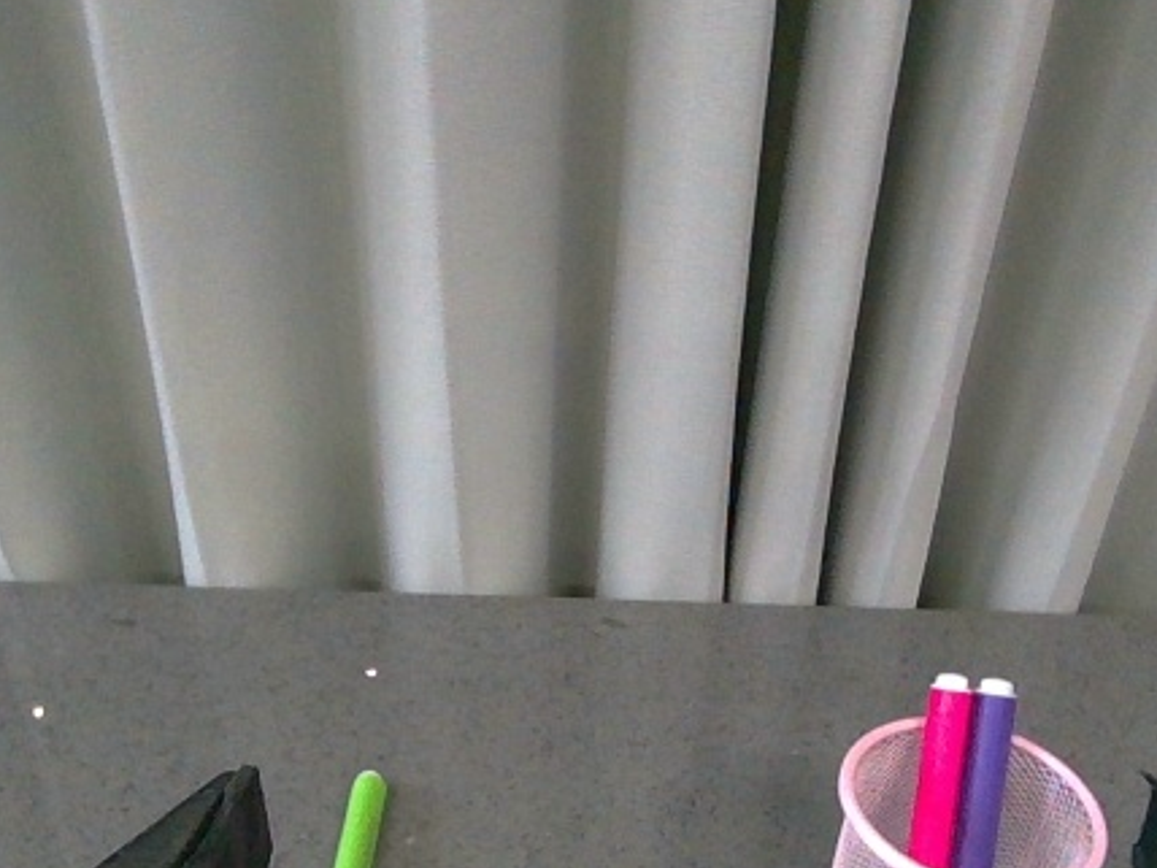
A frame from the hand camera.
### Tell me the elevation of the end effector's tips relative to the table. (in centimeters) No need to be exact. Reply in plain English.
I'd estimate 28 centimetres.

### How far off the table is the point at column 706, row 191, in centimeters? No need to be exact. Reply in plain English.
Its height is 25 centimetres.

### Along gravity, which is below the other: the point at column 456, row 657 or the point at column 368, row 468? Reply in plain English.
The point at column 456, row 657 is lower.

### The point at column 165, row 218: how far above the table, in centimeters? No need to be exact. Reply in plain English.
Its height is 23 centimetres.

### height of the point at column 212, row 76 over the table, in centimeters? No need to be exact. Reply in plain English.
Its height is 29 centimetres.

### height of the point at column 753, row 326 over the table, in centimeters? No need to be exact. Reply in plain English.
It's 17 centimetres up.

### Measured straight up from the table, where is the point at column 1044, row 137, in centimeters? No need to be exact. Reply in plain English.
It's 28 centimetres up.

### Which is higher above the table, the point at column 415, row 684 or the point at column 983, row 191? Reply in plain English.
It's the point at column 983, row 191.

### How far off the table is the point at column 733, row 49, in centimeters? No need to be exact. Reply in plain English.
Its height is 31 centimetres.

